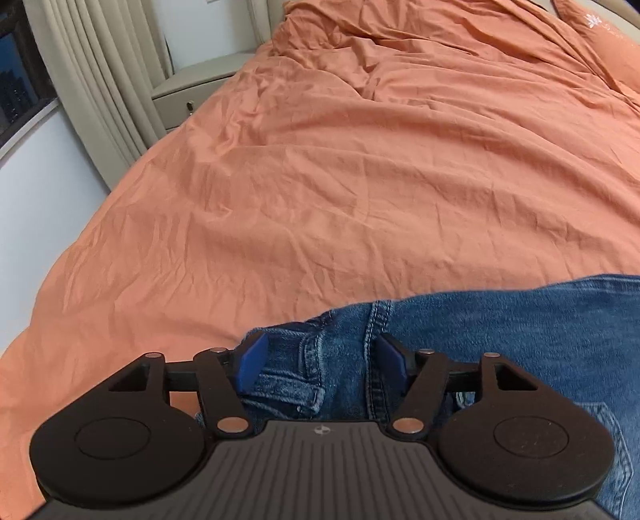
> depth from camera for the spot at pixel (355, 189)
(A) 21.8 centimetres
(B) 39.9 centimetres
(A) 21.8 centimetres
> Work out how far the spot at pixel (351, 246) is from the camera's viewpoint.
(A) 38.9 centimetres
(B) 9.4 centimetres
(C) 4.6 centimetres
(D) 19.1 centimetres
(D) 19.1 centimetres
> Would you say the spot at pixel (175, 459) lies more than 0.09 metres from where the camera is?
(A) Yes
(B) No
(B) No
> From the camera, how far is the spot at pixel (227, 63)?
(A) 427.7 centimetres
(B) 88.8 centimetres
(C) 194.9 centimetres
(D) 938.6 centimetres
(B) 88.8 centimetres
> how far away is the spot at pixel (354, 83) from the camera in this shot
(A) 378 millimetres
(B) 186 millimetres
(A) 378 millimetres
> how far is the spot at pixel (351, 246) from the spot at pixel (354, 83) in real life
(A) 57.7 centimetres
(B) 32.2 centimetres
(B) 32.2 centimetres
